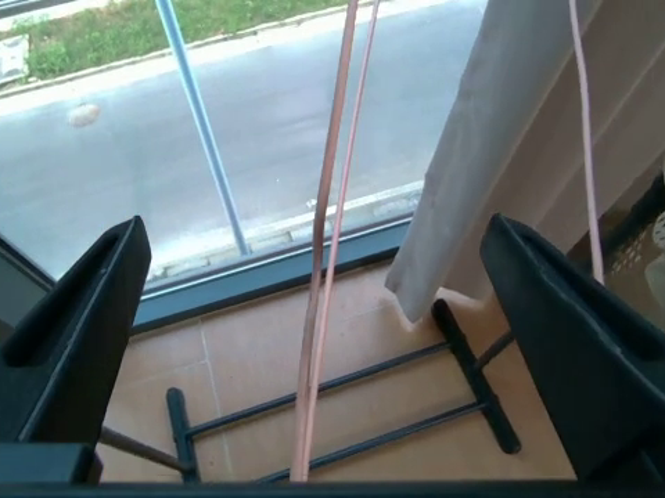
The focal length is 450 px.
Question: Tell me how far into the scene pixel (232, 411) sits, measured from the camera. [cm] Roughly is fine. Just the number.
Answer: 114

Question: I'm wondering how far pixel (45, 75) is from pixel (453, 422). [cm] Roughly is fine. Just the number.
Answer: 114

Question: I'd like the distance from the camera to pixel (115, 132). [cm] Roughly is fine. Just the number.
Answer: 77

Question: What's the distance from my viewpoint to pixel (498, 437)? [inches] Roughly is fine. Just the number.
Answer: 45

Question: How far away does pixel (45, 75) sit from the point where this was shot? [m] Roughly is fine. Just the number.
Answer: 0.64

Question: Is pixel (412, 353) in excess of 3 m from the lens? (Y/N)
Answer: N

